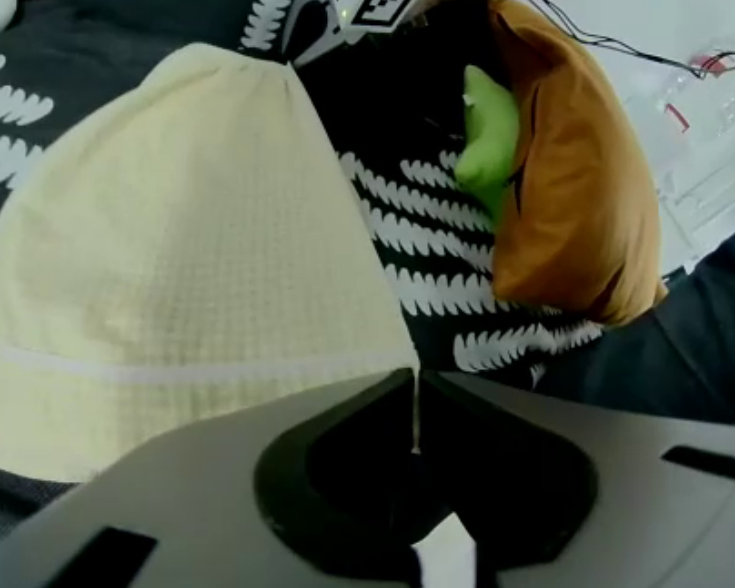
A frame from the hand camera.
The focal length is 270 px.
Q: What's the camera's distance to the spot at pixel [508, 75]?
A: around 0.317 metres
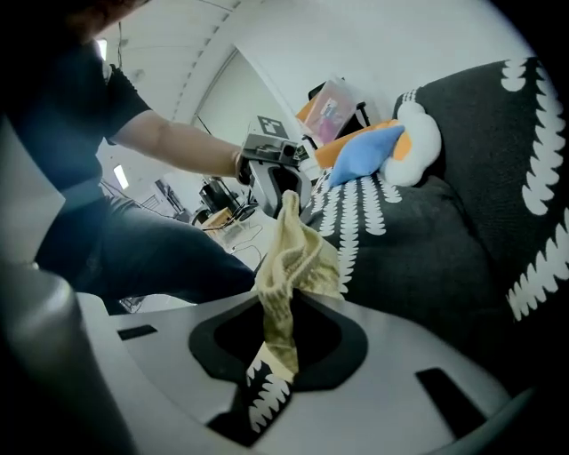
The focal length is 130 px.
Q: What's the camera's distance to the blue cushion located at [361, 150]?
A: around 0.411 metres
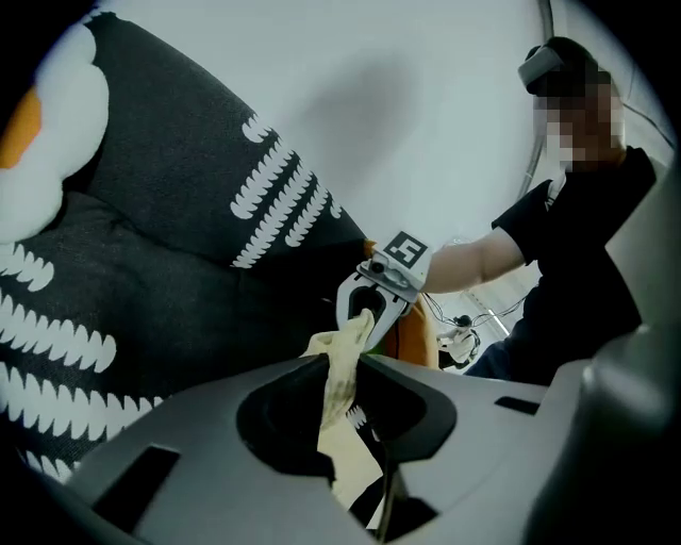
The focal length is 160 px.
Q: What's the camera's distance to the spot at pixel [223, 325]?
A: around 0.226 metres
